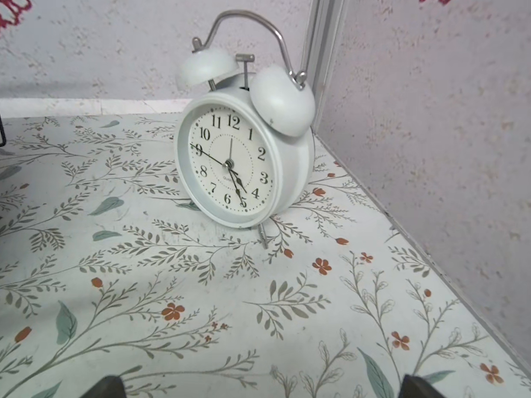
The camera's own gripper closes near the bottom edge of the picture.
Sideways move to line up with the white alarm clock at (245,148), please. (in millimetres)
16 millimeters left

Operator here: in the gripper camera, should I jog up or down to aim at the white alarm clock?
up

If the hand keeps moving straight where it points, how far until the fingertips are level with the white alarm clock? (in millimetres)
163 millimeters

